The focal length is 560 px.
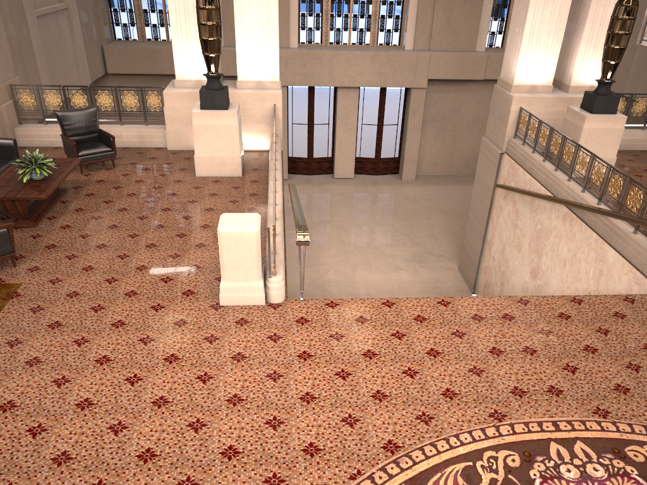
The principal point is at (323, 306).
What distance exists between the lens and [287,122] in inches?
632

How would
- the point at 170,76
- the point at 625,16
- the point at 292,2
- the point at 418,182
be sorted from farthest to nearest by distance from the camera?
the point at 418,182 > the point at 170,76 > the point at 292,2 > the point at 625,16

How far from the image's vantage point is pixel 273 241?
208 inches

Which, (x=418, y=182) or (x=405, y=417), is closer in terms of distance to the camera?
(x=405, y=417)

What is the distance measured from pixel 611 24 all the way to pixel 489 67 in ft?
26.3

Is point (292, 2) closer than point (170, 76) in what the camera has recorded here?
Yes

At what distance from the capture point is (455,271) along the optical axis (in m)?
12.4

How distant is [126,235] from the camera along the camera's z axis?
22.0 feet

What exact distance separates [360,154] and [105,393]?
14243 millimetres

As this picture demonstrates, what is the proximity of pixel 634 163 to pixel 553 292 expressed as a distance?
330 cm

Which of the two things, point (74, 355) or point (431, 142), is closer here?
point (74, 355)

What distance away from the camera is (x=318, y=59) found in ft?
49.7

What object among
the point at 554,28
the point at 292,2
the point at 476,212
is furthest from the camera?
the point at 292,2

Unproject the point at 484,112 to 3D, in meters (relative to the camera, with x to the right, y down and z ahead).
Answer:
(4.88, -5.89, 16.88)

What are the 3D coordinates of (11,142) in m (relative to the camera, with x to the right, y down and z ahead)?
(-4.31, -2.27, 7.69)

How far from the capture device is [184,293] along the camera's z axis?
5.63 m

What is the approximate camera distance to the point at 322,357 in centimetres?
481

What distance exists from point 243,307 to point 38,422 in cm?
207

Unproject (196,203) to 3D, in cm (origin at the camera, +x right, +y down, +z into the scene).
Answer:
(-174, -142, 764)

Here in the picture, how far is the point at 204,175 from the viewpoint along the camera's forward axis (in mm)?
8517

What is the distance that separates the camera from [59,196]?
7637 mm

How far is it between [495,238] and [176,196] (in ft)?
19.5

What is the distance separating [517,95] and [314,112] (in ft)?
26.2
